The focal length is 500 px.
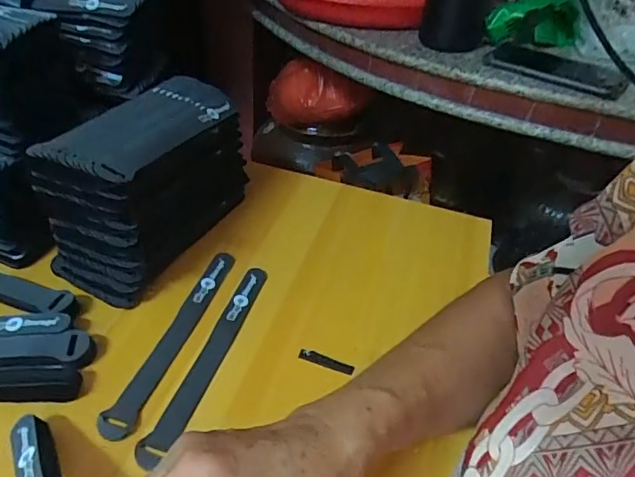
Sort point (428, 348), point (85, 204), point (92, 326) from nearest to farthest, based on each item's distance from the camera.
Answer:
point (428, 348), point (85, 204), point (92, 326)

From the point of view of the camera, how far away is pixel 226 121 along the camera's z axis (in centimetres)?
48.0

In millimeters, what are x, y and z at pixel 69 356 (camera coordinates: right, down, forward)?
(-187, 89, 361)

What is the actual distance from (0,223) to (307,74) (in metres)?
0.73

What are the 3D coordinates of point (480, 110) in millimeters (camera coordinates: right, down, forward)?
(220, -174, 698)

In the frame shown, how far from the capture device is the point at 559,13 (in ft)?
2.47

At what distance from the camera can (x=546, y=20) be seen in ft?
2.48

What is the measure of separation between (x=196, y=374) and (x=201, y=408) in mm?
29

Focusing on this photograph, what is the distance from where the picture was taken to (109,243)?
0.38 metres

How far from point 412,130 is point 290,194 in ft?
2.05

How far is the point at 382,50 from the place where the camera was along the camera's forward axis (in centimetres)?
75.6

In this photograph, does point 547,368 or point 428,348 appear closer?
point 547,368

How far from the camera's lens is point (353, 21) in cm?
77.7

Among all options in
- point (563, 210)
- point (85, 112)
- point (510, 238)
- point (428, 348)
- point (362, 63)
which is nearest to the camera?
point (428, 348)

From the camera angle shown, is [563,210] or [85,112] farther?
[563,210]

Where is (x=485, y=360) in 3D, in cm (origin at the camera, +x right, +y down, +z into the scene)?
(10.4, 7.6, 31.9)

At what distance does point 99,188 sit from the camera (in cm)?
33.8

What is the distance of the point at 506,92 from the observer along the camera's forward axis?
669mm

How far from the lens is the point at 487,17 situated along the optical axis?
75.1cm

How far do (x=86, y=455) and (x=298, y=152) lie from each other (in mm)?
835

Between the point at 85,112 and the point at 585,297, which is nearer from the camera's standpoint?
the point at 585,297

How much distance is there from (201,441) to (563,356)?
0.16 meters

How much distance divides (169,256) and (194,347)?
0.10 m
